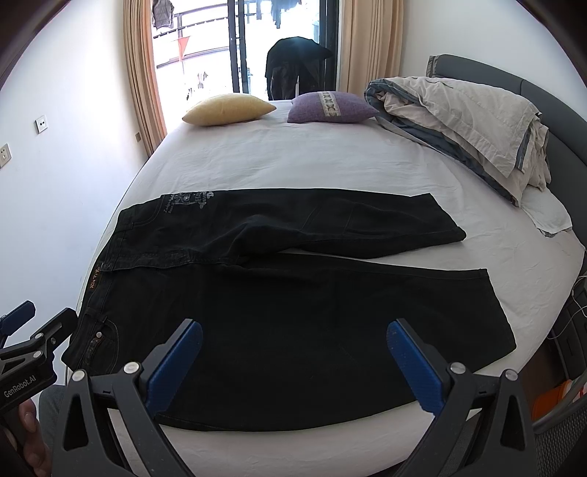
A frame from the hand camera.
Question: The spot at pixel (419, 101) and the spot at pixel (119, 345): distance? In cm, please. Just the number.
Answer: 114.8

Question: Tell me the distance between the camera and the spot at pixel (280, 107). In cm, please. Just the number.
Answer: 103.6

Question: Which sits further from the lens, the spot at pixel (135, 251) or the spot at pixel (384, 212)?
Answer: spot at pixel (384, 212)

Question: Is the spot at pixel (314, 344) less than 20 cm out from the lens?
Answer: no

Question: Which is further into the scene, the spot at pixel (119, 345) or the spot at pixel (419, 101)?
Answer: spot at pixel (419, 101)

Question: How far does the spot at pixel (310, 233) lie from the point of view of this shot? In cm, please. Just the number.
Answer: 36.2

Question: Say how far the spot at pixel (135, 251) is from the spot at pixel (314, 344). In cm, please. Just the number.
Answer: 32.1

